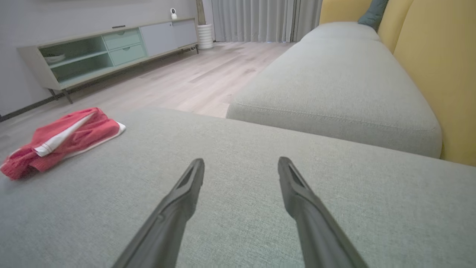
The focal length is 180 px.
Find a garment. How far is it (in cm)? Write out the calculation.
Position in the image: (63, 143)
Edge pixels: (49, 124), (65, 157)
Span in pixels = sqrt((65 - 49)**2 + (157 - 124)**2) = 37 px
Physical span ~ 6.5 cm
Depth = focal length * physical span / span in pixels = 180 * 6.5 / 37 = 31.6 cm
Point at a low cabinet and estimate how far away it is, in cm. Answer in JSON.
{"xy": [108, 52], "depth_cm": 180.1}
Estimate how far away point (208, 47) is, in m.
3.168
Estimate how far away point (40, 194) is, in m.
0.263
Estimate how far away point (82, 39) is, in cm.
159.3
